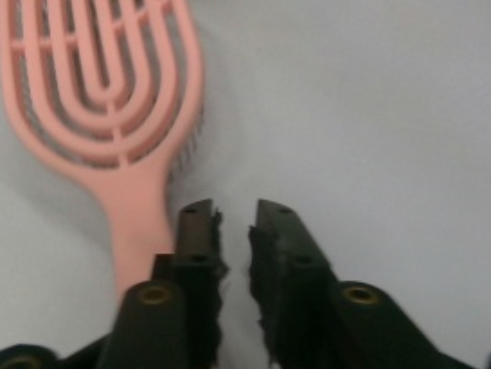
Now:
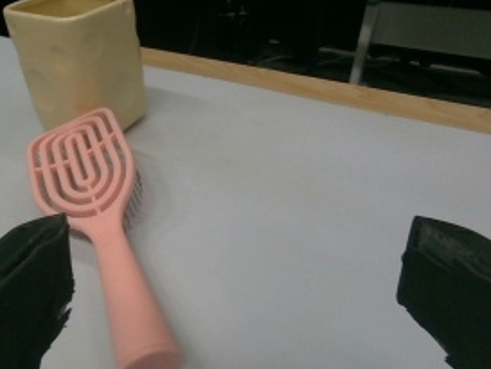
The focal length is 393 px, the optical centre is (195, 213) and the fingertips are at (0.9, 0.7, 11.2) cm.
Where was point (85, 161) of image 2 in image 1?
[108, 46]
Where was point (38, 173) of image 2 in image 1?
[17, 55]
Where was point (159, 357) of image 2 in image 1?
out of view
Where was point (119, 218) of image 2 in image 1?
[161, 183]
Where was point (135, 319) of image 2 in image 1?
out of view
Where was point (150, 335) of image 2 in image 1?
out of view
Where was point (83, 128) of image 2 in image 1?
out of view
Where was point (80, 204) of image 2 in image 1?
[90, 139]
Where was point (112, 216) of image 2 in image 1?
[148, 178]
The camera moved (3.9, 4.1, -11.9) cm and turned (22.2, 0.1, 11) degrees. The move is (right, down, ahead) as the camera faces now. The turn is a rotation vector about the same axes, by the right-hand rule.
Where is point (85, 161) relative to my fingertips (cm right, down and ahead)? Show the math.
Match in image 1: (108, 46)
Lens distortion: small
With the camera's turn undone = (108, 46) rotated by (-22.2, -0.1, -11) degrees = (100, 224)
Shift in y = 224 - 161 = 63 px
Pixels from centre = 224 - 213 = 11 px
Depth = (focal length * move down - pixels from centre * move ahead) / shift = (393 * 4.1 - 11 * (-11.9)) / 63 = (1611.3 - (-130.9)) / 63 = 1742.2 / 63 = 27.7 cm
Right of the camera = (x - centre x) * depth / focal length = (85 - 195) * 27.7 / 393 = -7.8 cm
Down from the camera = (y - centre y) * depth / focal length = (161 - 213) * 27.7 / 393 = -3.7 cm
Offset = (right, down, depth) - fingertips = (-7.8, -3.7, 27.7) - (0.9, 0.7, 11.2) = (-8.7, -4.4, 16.5) cm
If I closed now, would that point be between the fingertips? no
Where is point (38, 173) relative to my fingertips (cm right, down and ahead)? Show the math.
Match in image 1: (17, 55)
Lens distortion: small
With the camera's turn undone = (17, 55) rotated by (-22.2, -0.1, -11) degrees = (15, 248)
Shift in y = 248 - 173 = 75 px
Pixels from centre = 248 - 213 = 35 px
Depth = (focal length * move down - pixels from centre * move ahead) / shift = (393 * 4.1 - 35 * (-11.9)) / 75 = (1611.3 - (-416.5)) / 75 = 2027.8 / 75 = 27.0 cm
Right of the camera = (x - centre x) * depth / focal length = (38 - 195) * 27.0 / 393 = -10.8 cm
Down from the camera = (y - centre y) * depth / focal length = (173 - 213) * 27.0 / 393 = -2.7 cm
Offset = (right, down, depth) - fingertips = (-10.8, -2.7, 27.0) - (0.9, 0.7, 11.2) = (-11.7, -3.4, 15.8) cm
If I closed now, would that point be between the fingertips? no
